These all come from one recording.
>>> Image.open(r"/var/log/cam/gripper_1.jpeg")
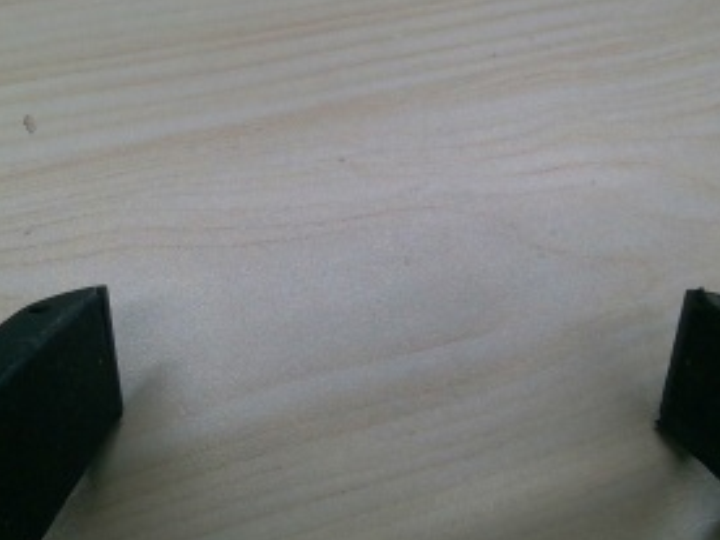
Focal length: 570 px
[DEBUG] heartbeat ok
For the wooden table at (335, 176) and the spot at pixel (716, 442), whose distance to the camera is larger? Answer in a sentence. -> The wooden table at (335, 176) lies farther out.
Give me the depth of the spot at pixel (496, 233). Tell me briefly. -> Looks like 4.5 inches.
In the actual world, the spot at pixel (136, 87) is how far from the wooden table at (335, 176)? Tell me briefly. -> Estimated: 2.1 inches.
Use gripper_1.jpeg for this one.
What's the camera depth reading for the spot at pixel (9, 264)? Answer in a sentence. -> That's 4.3 inches.
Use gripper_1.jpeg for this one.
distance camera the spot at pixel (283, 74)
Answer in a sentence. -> The camera is 5.3 inches from the spot at pixel (283, 74).
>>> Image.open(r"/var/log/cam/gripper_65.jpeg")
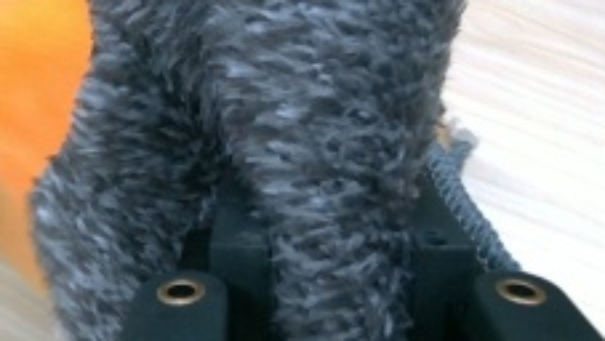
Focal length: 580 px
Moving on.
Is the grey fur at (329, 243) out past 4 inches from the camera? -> No.
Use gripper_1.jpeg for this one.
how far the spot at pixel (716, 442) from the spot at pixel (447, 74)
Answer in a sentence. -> That's roughly 3.7 inches.
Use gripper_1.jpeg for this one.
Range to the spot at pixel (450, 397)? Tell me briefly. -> Depth: 3.9 inches.
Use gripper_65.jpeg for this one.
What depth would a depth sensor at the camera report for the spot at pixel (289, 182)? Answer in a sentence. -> It's 3.0 inches away.
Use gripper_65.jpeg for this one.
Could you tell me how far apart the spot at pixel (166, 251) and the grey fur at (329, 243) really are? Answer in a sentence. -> I get 1.2 inches.
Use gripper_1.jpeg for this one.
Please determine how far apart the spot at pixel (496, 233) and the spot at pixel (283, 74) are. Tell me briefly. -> roughly 2.5 inches
